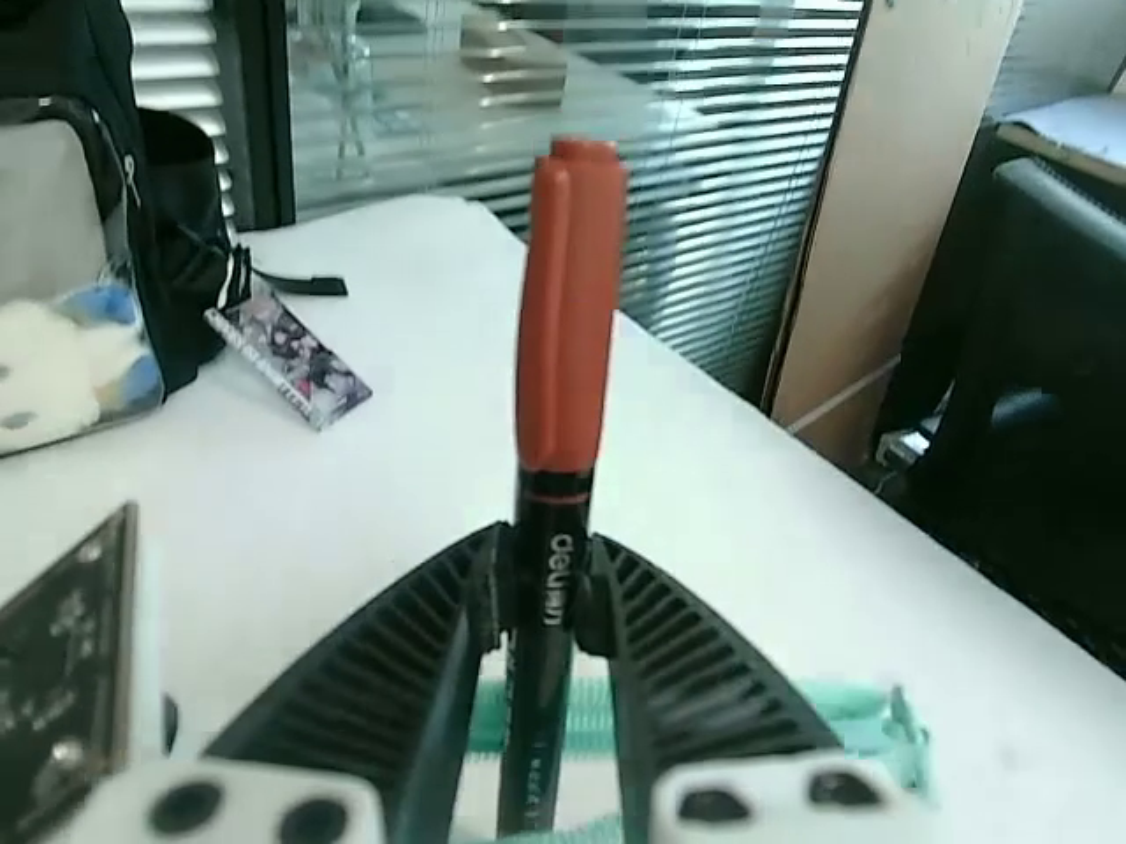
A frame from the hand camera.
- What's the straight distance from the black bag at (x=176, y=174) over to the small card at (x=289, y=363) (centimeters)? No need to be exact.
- around 12 centimeters
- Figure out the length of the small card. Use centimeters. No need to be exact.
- around 9 centimeters
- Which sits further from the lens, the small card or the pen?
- the small card
